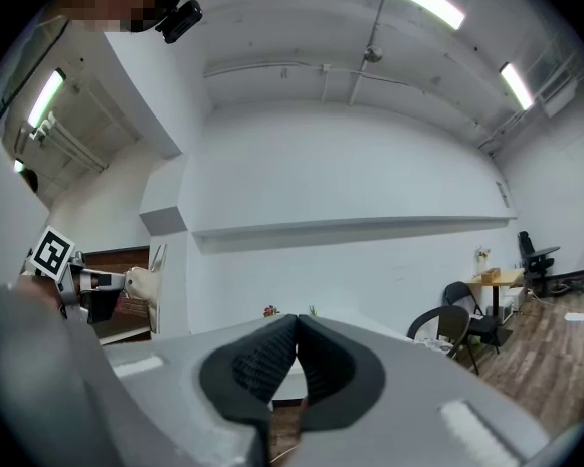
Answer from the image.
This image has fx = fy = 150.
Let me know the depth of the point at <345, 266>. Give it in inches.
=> About 45.5 inches
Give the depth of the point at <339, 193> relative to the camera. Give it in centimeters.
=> About 114.8 centimeters
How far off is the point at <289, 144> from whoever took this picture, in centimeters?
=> About 130.3 centimeters
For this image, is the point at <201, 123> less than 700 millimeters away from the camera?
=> No
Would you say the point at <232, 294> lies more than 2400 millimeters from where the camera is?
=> No
